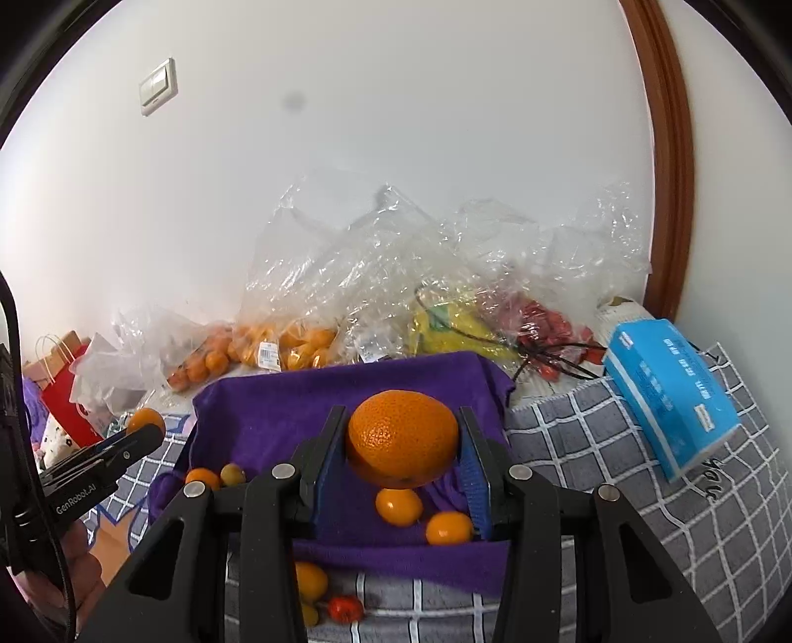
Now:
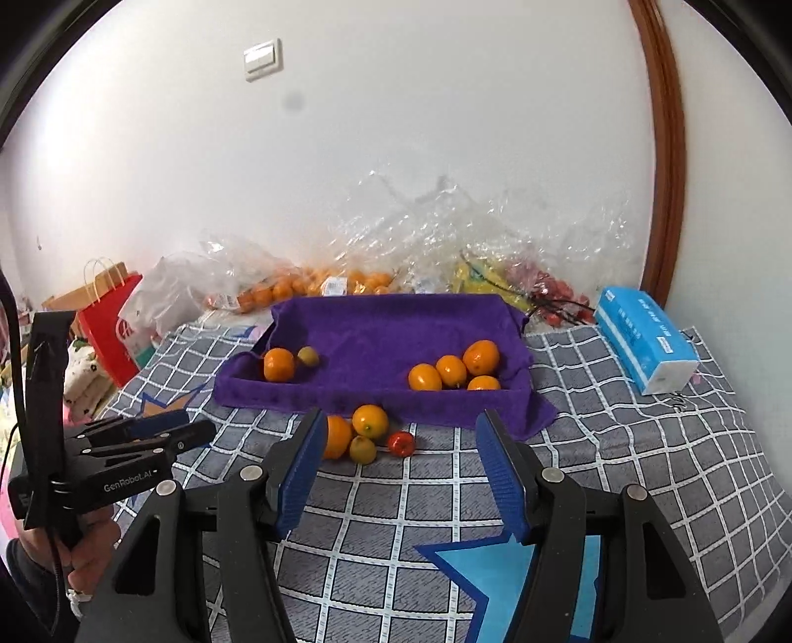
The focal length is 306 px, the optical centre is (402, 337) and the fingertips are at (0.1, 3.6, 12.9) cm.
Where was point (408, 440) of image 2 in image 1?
[352, 607]
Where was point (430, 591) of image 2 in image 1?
out of view
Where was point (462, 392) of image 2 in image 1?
[417, 549]
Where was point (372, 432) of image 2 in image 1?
[308, 596]
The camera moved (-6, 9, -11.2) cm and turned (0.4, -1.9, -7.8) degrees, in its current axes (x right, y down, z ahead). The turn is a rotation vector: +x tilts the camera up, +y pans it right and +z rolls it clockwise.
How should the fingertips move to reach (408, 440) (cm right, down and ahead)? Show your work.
Match in image 1: (352, 607)
Lens distortion: too large to triangulate
Estimated depth: about 25.5 cm
Right of the camera: about 0.5 cm
Down from the camera: about 9.0 cm
Offset = (right, down, depth) - fingertips = (0.5, 9.0, 25.5) - (0.1, 3.6, 12.9) = (0.4, 5.4, 12.6) cm
Between the fingers? no
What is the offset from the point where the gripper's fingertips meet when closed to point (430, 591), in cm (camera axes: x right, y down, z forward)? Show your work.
Match in image 1: out of view, so can't triangulate
Estimated depth: about 15.0 cm
Right of the camera: about 1.9 cm
Down from the camera: about 16.9 cm
Offset = (right, down, depth) - fingertips = (1.9, 16.9, 15.0) - (0.1, 3.6, 12.9) = (1.8, 13.3, 2.1) cm
Between the fingers? no
